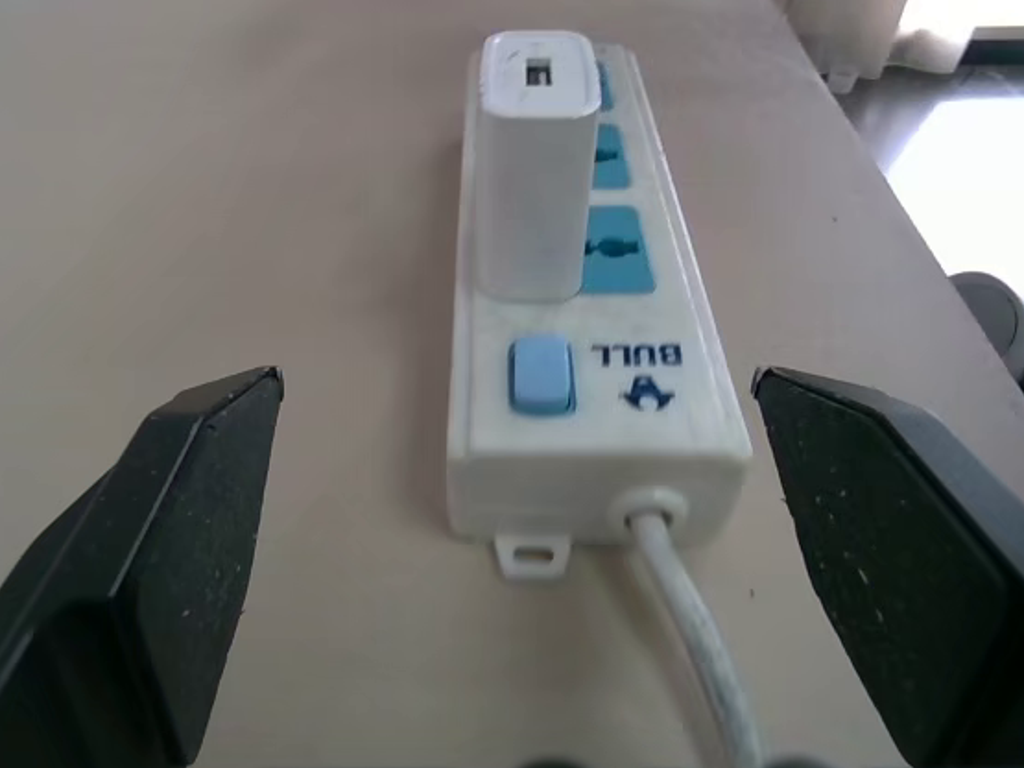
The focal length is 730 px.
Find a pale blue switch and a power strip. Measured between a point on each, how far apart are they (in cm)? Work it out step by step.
Pale blue switch: pixel (539, 357), depth ≈ 14.1 cm
Power strip: pixel (596, 416), depth ≈ 13.4 cm
Gap in the image plane ≈ 1.4 cm
Depth gap = 14.1 - 13.4 = 0.7 cm
Distance = √(gap in the image plane² + depth gap²) = √(1.4² + 0.7²) = 1.6 cm
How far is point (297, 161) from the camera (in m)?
0.260
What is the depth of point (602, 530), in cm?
14.4
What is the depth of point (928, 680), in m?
0.065
